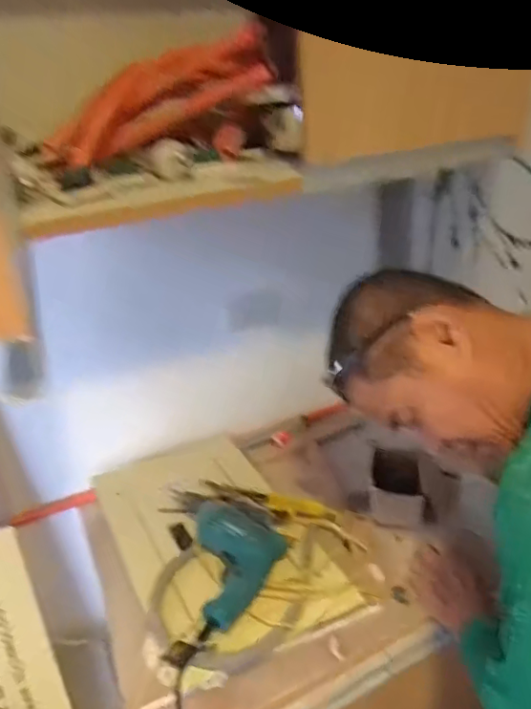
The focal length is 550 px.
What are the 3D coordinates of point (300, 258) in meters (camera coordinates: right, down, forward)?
(0.076, -0.209, 1.205)

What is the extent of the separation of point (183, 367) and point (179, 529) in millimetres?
340

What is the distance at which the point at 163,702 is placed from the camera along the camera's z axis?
0.749 meters

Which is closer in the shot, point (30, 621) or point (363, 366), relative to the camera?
point (363, 366)

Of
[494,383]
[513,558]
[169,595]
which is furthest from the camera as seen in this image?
[169,595]

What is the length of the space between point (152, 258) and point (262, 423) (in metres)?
0.457

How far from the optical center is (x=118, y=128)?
2.466ft

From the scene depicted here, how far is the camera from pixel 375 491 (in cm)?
101.8

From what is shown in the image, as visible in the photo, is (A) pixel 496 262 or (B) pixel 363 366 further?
(A) pixel 496 262

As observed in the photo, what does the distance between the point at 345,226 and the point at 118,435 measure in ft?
2.133

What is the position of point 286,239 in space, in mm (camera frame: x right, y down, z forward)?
(46, -246, 1181)

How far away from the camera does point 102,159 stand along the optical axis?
775 mm

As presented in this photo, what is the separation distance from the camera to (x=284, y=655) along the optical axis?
2.574 feet

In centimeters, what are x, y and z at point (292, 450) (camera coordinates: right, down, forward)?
(6.1, 21.5, 124.1)

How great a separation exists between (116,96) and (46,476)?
2.286ft

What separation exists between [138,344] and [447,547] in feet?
2.200

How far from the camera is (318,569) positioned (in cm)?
87.6

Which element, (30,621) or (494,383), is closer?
(494,383)

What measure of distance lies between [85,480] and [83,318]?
13.30 inches

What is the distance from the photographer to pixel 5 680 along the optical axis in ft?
3.367

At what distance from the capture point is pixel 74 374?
1018 millimetres

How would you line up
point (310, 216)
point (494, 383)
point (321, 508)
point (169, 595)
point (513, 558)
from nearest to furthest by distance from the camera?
point (513, 558), point (494, 383), point (169, 595), point (321, 508), point (310, 216)

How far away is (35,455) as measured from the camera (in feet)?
3.375
